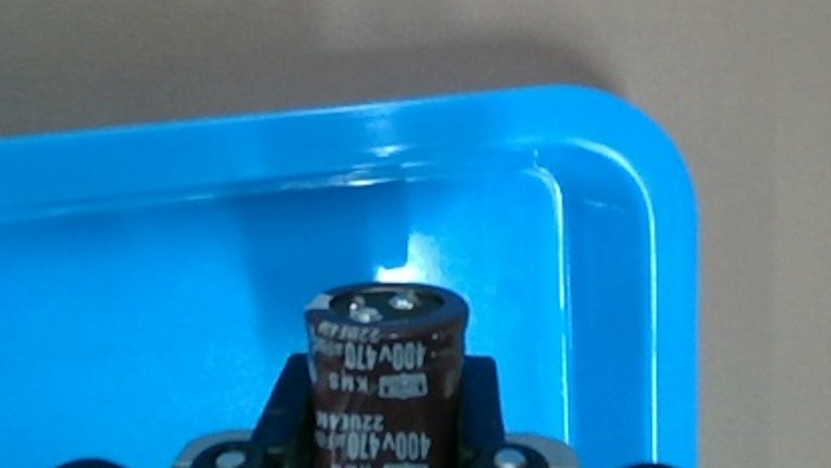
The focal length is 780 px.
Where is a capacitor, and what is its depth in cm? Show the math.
Position in the image: (382, 420)
Opposite edges: (316, 444), (454, 444)
Span in the image = 454 - 316 = 138 px
True span ≈ 2.4 cm
Depth = focal length · true span / span in the image = 780 · 2.4 / 138 = 13.6 cm
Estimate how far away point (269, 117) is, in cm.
16.1
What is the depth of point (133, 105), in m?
0.19
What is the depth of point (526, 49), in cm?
20.4
